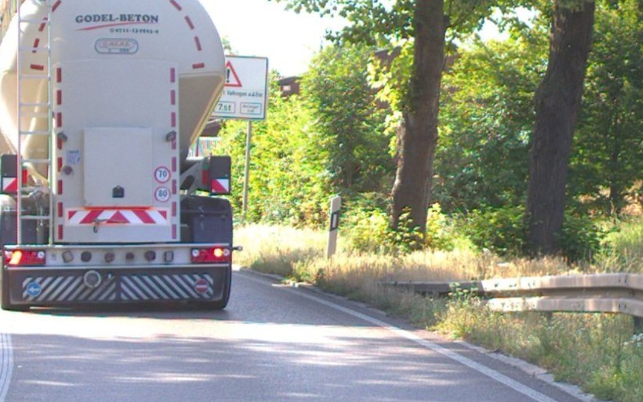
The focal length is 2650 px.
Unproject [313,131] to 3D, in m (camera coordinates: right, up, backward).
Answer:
(-0.18, 1.48, -56.12)

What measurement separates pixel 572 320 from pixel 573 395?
14.7 feet

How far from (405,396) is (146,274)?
10.2 metres

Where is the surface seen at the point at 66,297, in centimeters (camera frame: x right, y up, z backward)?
(-268, -101, -2793)

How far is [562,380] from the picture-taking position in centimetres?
1976

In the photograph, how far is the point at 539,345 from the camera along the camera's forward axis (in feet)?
71.8

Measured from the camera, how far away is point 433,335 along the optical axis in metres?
24.9

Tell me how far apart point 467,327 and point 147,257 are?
4398 millimetres

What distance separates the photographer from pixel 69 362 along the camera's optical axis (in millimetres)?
20898

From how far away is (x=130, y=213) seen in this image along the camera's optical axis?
27973 millimetres

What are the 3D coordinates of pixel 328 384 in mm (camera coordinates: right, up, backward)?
(55, -1331, -19325)

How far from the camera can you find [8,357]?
2178 cm

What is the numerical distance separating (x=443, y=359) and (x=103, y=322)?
553 centimetres

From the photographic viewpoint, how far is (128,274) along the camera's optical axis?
92.3 feet

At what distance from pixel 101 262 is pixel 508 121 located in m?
22.0

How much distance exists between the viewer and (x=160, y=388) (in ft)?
61.5

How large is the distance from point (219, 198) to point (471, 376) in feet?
29.2

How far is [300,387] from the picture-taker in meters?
18.9
